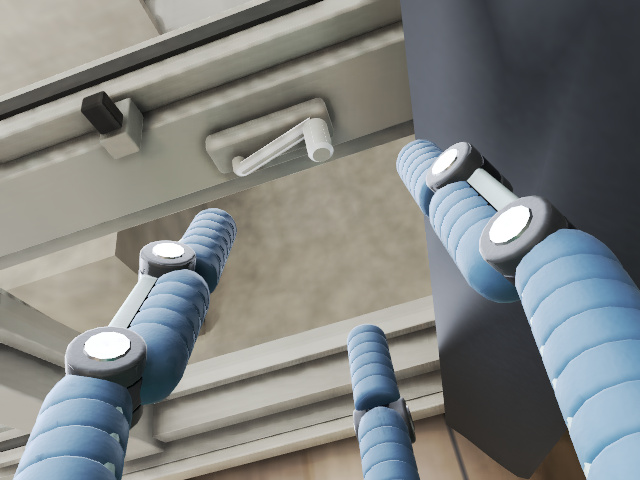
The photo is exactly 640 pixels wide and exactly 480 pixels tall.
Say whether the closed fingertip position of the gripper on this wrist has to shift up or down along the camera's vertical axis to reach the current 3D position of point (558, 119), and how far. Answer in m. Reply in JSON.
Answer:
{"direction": "up", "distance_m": 0.052}

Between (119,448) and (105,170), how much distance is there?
12.45 inches

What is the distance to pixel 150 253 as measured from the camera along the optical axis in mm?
130

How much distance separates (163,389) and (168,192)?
0.308m

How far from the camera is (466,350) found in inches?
18.00

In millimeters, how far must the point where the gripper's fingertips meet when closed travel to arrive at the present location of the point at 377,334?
38

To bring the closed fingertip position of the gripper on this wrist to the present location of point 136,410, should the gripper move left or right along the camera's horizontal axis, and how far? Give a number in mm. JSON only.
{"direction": "left", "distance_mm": 43}

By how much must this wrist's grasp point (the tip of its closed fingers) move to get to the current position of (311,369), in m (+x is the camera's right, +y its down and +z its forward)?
(-0.020, 0.211, 0.650)

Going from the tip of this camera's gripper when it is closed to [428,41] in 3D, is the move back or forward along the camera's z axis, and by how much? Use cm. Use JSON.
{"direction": "forward", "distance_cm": 3.7}

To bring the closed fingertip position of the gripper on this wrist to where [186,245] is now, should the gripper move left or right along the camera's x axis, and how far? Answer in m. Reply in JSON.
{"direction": "left", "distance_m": 0.043}

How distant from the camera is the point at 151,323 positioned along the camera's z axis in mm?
106

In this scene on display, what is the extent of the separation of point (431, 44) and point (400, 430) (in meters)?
0.153

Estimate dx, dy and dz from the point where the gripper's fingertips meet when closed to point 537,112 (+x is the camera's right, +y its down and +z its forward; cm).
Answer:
(7.7, -5.6, 1.6)

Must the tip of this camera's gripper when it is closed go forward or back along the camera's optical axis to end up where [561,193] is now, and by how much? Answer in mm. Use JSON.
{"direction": "forward", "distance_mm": 37}

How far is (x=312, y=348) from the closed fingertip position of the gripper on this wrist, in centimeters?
66.2

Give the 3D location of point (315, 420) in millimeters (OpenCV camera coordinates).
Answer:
(-8, 304, 813)

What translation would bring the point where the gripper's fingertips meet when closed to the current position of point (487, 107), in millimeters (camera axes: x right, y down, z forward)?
(66, -64, 38)

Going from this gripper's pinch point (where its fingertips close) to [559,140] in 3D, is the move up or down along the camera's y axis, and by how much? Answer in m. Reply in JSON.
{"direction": "up", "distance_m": 0.046}

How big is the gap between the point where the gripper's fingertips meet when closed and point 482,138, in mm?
104

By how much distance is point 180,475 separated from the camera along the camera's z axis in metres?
0.844
